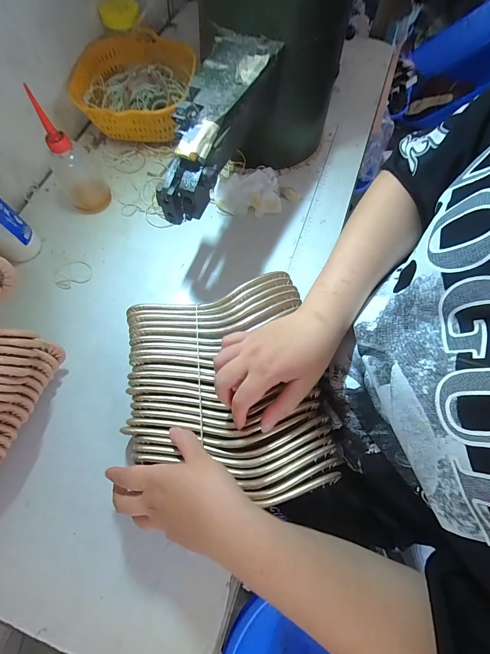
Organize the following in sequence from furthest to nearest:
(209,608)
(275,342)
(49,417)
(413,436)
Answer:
1. (49,417)
2. (209,608)
3. (275,342)
4. (413,436)

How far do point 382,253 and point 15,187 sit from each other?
57.5 cm

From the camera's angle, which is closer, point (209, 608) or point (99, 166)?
point (209, 608)

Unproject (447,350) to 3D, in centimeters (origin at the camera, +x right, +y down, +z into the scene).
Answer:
(14.1, 1.7, 20.6)

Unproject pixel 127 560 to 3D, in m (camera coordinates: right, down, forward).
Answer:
(-0.133, 0.265, 0.335)

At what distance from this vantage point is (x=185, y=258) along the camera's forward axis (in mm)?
476

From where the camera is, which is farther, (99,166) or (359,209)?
(99,166)

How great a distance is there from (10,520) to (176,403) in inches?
9.06

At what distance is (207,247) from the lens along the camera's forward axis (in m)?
0.481

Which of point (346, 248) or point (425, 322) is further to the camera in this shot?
point (346, 248)

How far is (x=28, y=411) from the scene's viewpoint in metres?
0.354

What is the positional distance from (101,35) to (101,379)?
0.610 meters

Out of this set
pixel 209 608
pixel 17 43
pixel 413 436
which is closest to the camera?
pixel 413 436

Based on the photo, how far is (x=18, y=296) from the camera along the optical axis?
430 millimetres

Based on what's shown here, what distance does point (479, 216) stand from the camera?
195mm

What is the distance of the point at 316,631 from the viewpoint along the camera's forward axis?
0.767 ft

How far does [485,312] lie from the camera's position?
192 mm

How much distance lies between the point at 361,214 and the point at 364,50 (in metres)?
0.611

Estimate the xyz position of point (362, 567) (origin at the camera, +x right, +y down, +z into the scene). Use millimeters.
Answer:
(99, 203, 250)

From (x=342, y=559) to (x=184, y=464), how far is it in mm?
158

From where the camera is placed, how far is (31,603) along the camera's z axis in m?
0.314

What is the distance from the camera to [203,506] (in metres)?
0.252

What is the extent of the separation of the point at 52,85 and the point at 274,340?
22.99 inches
